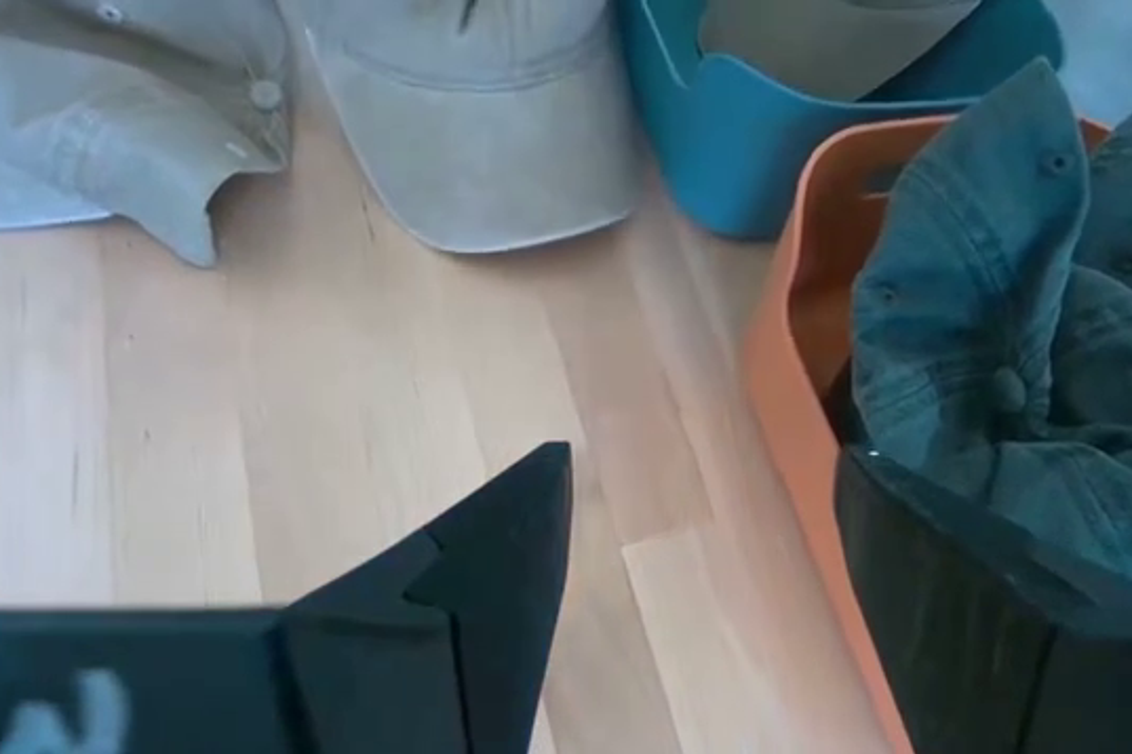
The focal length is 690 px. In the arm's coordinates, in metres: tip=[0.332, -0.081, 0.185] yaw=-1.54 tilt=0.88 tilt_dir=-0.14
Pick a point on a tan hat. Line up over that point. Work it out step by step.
Tan hat: at (833, 45)
Going straight down, the gripper lands at: (568, 651)
Gap right in the image ≈ 0.122 m
Gap up in the image ≈ 0.312 m
Image right, in the arm's axes = (cos(yaw), sin(yaw)) = (cos(-1.54), sin(-1.54)) = (0.031, -1.000)
Image up, in the arm's axes = (-sin(yaw), cos(yaw)) = (1.000, 0.031)
Move = gap right × image right + gap up × image up = 0.122 × (0.031, -1.000) + 0.312 × (1.000, 0.031) = (0.316, -0.112) m
New position = tip + move = (0.332, -0.081) + (0.316, -0.112) = (0.648, -0.193) m
Distance to move = √(0.316² + (-0.112)²) = 0.335 m
Lined up to begin with (within 0.02 m)? 0.335 ≥ 0.02, so no
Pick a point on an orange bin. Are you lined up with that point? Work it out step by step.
Orange bin: at (818, 274)
Going straight down, the gripper lands at: (568, 651)
Gap right in the image ≈ 0.110 m
Gap up in the image ≈ 0.176 m
Image right, in the arm's axes = (cos(yaw), sin(yaw)) = (cos(-1.54), sin(-1.54)) = (0.031, -1.000)
Image up, in the arm's axes = (-sin(yaw), cos(yaw)) = (1.000, 0.031)
Move = gap right × image right + gap up × image up = 0.110 × (0.031, -1.000) + 0.176 × (1.000, 0.031) = (0.179, -0.105) m
New position = tip + move = (0.332, -0.081) + (0.179, -0.105) = (0.511, -0.186) m
Distance to move = √(0.179² + (-0.105)²) = 0.208 m
Lined up (within 0.02 m)? 0.208 ≥ 0.02, so no
